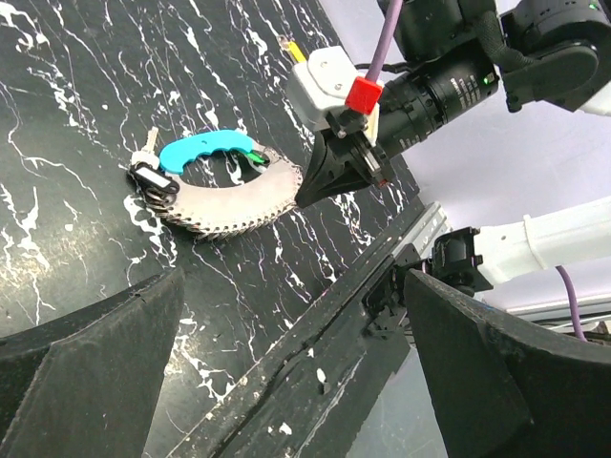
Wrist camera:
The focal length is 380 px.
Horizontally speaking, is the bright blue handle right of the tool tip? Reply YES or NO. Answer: NO
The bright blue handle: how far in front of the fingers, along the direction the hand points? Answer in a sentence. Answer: Depth-wise, along the approach, the bright blue handle lies in front of the fingers by 226 mm.
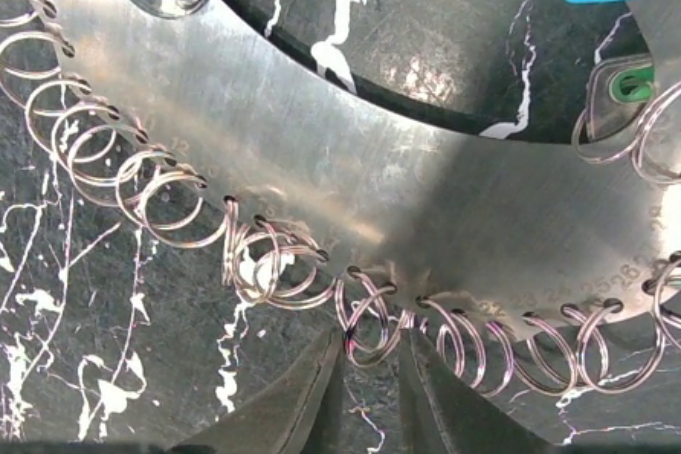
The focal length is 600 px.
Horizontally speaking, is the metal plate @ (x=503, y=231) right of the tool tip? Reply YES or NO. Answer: YES
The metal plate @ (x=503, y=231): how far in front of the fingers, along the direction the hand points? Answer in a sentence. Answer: Depth-wise, along the approach, the metal plate @ (x=503, y=231) lies in front of the fingers by 12 mm.
